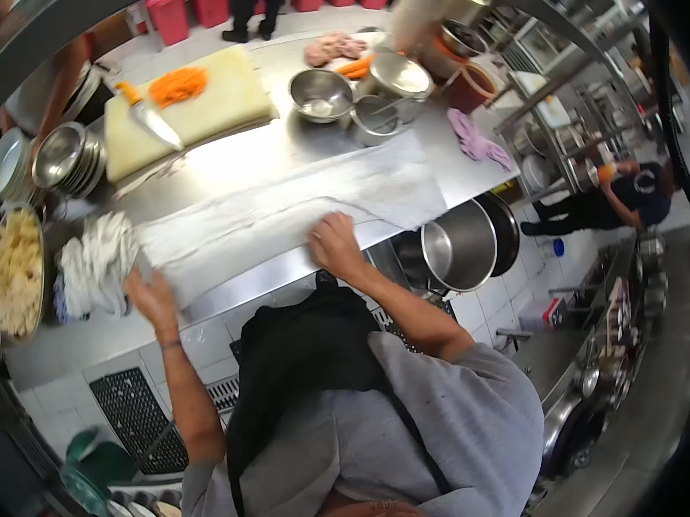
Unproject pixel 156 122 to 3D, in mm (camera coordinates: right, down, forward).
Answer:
(-460, -337, 470)

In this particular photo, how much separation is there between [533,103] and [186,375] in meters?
1.204

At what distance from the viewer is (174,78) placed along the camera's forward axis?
474 mm

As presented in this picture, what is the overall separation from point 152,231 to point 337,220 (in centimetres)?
41.4

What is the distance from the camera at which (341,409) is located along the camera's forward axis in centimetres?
23.4

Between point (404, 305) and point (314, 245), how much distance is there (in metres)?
0.199

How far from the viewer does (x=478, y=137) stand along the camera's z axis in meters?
0.729

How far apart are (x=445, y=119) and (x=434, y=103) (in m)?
0.064

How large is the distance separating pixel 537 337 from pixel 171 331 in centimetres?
170.7

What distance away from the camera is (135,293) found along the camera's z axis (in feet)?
1.229

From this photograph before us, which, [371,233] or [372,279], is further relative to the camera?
[371,233]

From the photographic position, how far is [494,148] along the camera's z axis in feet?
2.415

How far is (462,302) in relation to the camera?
1542mm

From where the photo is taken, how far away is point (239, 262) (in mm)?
520

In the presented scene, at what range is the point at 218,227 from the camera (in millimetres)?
523

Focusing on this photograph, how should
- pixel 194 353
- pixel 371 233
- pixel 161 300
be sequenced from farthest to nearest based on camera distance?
pixel 194 353 > pixel 371 233 > pixel 161 300

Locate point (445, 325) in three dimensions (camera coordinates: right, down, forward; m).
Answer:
(0.180, 0.119, 0.441)

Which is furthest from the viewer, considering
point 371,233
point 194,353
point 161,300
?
point 194,353

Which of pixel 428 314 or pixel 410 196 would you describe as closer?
pixel 428 314

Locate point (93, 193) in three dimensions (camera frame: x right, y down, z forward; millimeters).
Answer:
(-629, -160, 428)

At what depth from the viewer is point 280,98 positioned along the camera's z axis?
0.590 m

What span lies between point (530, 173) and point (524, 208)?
26.13 inches
